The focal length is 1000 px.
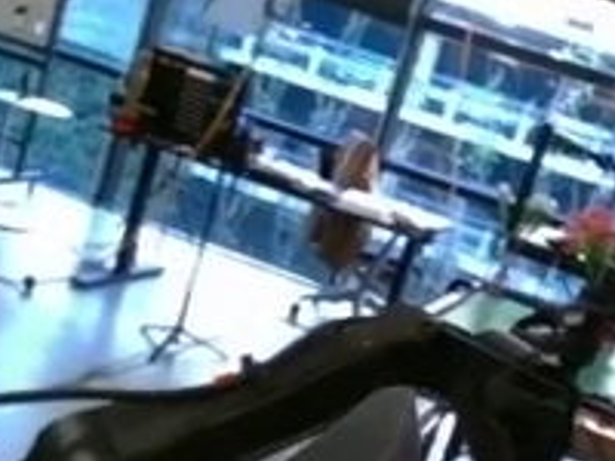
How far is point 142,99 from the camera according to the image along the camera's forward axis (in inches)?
187.93

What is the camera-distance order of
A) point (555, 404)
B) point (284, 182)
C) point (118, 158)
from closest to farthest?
1. point (555, 404)
2. point (284, 182)
3. point (118, 158)

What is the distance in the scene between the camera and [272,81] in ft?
17.957

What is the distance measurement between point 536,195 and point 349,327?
15.552 ft

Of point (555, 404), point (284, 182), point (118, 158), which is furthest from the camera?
point (118, 158)

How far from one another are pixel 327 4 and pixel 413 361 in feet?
16.448

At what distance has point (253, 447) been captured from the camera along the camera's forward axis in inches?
21.28

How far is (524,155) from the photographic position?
5.151m

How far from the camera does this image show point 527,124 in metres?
5.147

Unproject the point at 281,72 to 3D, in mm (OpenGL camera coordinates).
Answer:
(-118, 847, -5463)

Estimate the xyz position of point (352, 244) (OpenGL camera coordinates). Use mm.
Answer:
(238, -71, -4993)

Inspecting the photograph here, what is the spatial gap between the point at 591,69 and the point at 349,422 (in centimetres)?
523.6

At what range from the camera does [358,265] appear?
16.534ft

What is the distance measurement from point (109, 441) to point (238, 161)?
4.238 metres

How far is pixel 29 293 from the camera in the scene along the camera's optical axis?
15.002ft

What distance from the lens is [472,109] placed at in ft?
17.151

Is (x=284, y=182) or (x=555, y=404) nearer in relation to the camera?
(x=555, y=404)

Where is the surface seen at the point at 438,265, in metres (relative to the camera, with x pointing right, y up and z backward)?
(0.677, -0.181, -5.041)

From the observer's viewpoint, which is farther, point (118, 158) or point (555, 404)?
point (118, 158)

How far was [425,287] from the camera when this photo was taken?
16.334 feet

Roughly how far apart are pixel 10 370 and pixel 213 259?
1.935m

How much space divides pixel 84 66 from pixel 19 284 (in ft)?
5.380
